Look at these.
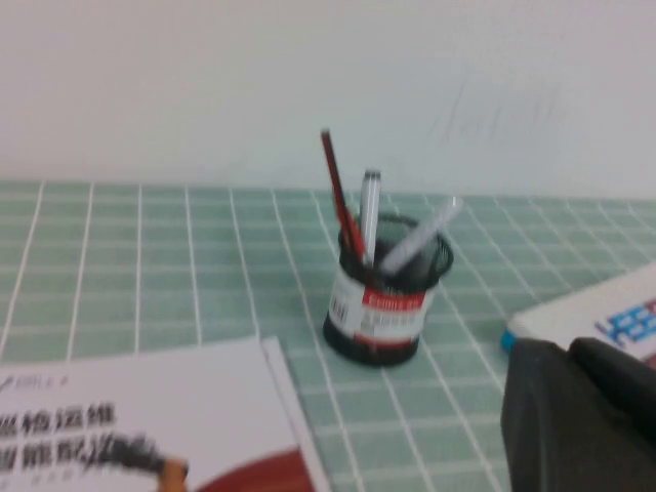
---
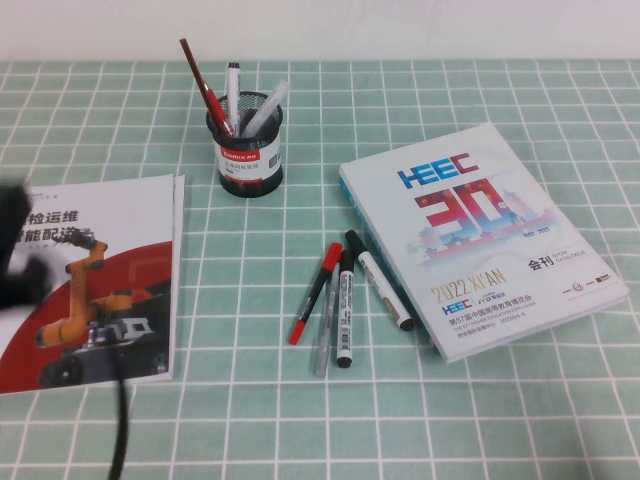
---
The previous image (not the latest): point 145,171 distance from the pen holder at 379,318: 336 mm.
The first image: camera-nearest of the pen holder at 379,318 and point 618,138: The pen holder at 379,318.
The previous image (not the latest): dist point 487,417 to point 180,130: 408 mm.
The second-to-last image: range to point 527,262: 657 mm.
